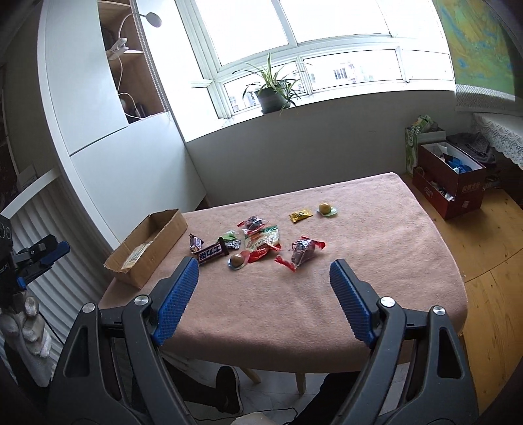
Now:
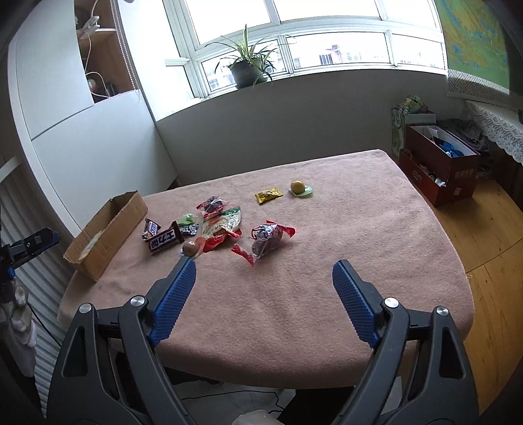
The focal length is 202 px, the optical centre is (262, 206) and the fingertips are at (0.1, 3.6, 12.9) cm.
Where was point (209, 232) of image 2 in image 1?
[252, 246]
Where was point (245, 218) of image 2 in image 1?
[282, 235]
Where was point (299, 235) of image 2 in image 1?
[328, 247]
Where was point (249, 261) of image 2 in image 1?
[290, 268]
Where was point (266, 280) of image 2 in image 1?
[304, 282]
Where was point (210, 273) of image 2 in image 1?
[256, 279]
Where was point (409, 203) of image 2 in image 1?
[416, 219]
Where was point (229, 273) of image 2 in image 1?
[273, 278]
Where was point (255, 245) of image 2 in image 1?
[294, 256]
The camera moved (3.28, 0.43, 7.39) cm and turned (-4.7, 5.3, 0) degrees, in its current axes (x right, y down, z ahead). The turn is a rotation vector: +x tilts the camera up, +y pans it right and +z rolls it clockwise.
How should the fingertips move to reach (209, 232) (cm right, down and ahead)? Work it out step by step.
Match in image 1: (252, 246)
Lens distortion: too large to triangulate
Estimated depth ≈ 33.2 cm
Right of the camera ≈ -9.1 cm
Down from the camera ≈ 4.5 cm
From the fingertips = (right, down, depth) − fingertips = (-9.1, 4.5, 33.2) − (0.1, 3.6, 12.9) = (-9.2, 0.9, 20.3) cm
Between the fingers? no
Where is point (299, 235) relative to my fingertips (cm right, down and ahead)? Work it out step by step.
Match in image 1: (328, 247)
Lens distortion: small
Without the rotation = (328, 247) rotated by (4.7, -5.3, 0) degrees = (307, 229)
Parallax in x = 307 − 299 = 8 px, too small to triangulate
Estimated depth ≈ 28.5 cm
Right of the camera = (x − centre x) × depth / focal length = (299 − 262) × 28.5 / 202 = 5.2 cm
Down from the camera = (y − centre y) × depth / focal length = (235 − 206) × 28.5 / 202 = 4.1 cm
From the fingertips = (right, down, depth) − fingertips = (5.2, 4.1, 28.5) − (0.1, 3.6, 12.9) = (5.1, 0.5, 15.6) cm
Between the fingers? no
